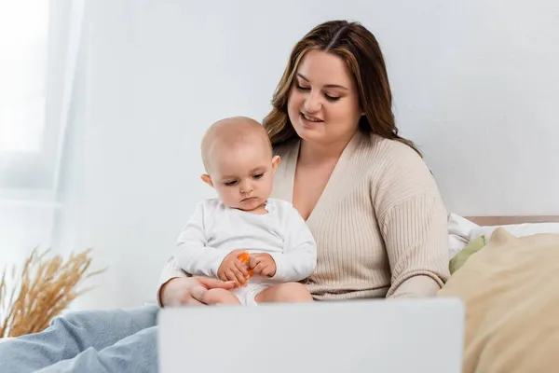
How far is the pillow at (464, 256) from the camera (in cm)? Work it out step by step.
Edge pixels: (449, 269), (484, 237)
Physical span ≈ 8.2 cm
Span in the image = sqrt((484 - 449)^2 + (269 - 237)^2) = 47 px
Focal length ≈ 1220 px
Distance = focal length * physical span / span in the image = 1220 * 8.2 / 47 = 212.9 cm
